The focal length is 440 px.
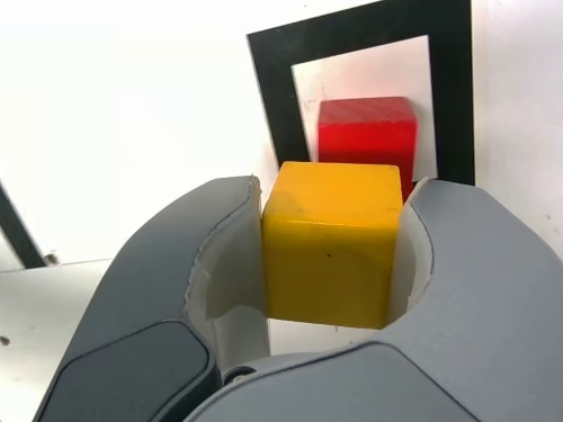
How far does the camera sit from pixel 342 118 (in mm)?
187

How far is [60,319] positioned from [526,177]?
31.0cm

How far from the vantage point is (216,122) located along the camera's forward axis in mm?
227

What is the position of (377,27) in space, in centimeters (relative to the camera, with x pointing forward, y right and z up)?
(20.0, 4.3, 8.2)

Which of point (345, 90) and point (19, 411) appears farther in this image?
point (19, 411)

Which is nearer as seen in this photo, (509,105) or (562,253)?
(509,105)

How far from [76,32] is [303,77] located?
11.4 cm

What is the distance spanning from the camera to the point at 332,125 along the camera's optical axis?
0.182 m

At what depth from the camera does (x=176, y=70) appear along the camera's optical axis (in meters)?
0.217

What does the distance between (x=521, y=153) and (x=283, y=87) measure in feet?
0.395

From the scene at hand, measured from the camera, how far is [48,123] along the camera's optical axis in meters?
0.237

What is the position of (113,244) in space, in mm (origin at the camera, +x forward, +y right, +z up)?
(271, -106, -21)

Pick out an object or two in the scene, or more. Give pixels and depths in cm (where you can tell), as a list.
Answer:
- yellow cube [331,241]
- red cube [367,137]: 18.1 cm

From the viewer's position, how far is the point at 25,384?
351 millimetres

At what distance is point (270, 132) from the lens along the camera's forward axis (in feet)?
0.745

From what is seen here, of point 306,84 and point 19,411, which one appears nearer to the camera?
point 306,84

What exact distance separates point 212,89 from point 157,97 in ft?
0.098

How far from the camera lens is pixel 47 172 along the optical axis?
251 mm
